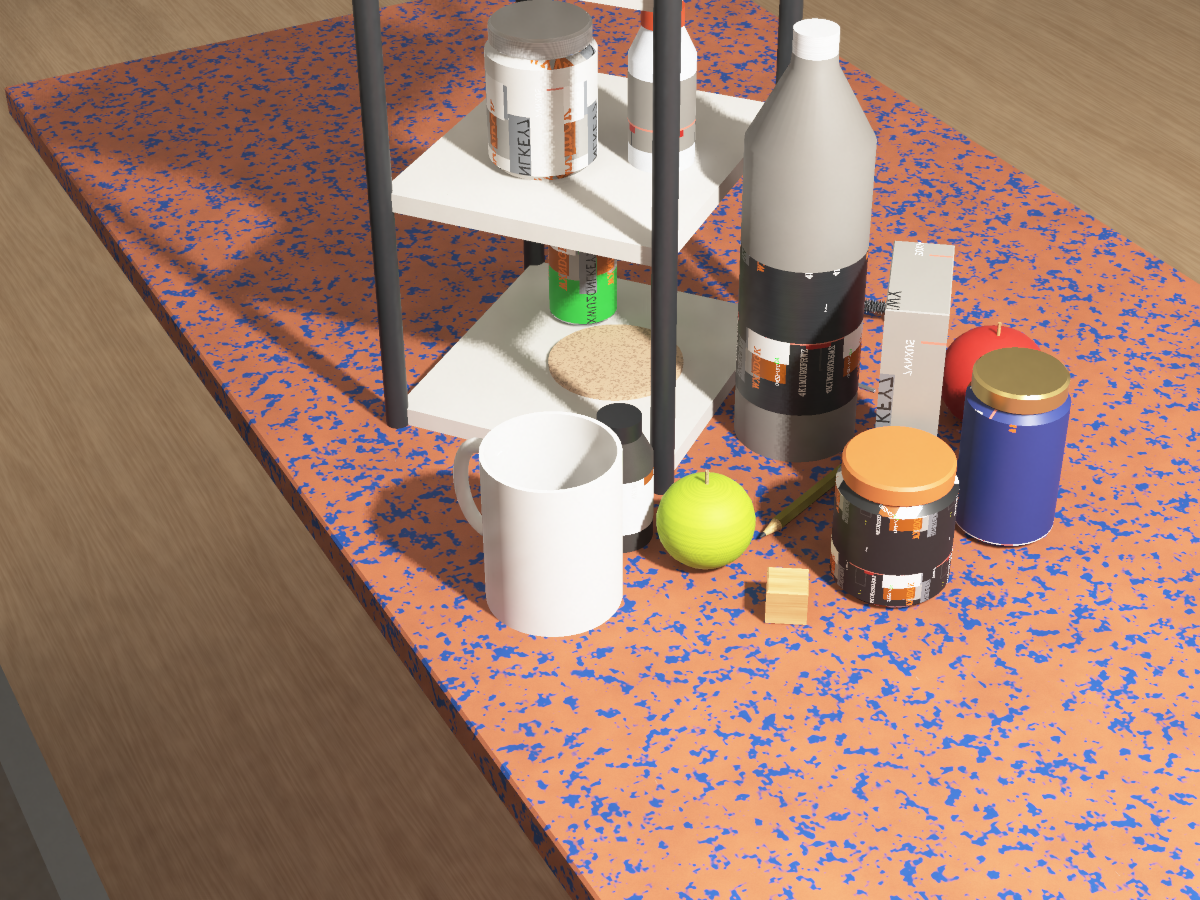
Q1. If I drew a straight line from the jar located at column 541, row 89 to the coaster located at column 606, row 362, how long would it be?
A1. around 25cm

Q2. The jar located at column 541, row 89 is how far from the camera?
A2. around 136cm

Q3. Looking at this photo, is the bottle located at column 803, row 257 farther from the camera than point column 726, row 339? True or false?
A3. false

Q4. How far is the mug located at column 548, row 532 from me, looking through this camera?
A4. around 125cm

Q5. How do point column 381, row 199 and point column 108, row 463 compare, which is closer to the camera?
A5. point column 381, row 199

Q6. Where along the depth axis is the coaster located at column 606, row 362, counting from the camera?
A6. around 153cm

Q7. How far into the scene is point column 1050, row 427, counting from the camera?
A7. around 131cm

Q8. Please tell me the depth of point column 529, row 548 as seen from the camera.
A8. around 126cm

